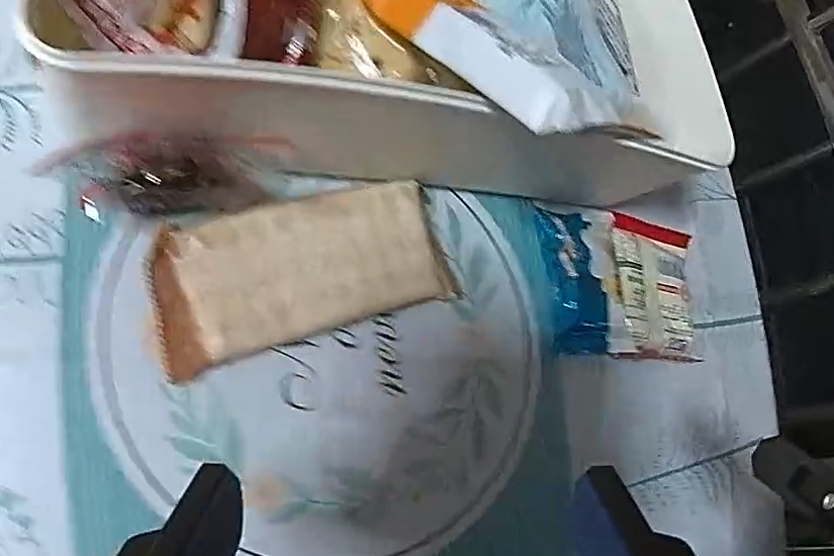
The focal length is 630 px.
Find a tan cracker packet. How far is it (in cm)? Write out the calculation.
Pixel: (292, 271)
Edges: (150, 312), (429, 223)
Size in pixels = sqrt((429 - 150)**2 + (312 - 223)**2) = 293 px
True size ~ 12.5 cm
Distance = focal length * true size / size in pixels = 630 * 12.5 / 293 = 26.9 cm
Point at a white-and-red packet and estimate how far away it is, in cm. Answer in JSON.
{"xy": [651, 286], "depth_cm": 32.9}
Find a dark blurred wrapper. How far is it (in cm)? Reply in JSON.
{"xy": [161, 175], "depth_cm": 21.8}
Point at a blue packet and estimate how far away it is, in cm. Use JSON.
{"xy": [565, 281], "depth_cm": 31.0}
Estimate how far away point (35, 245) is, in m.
0.22
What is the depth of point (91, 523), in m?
0.20
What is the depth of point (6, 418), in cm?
19.9
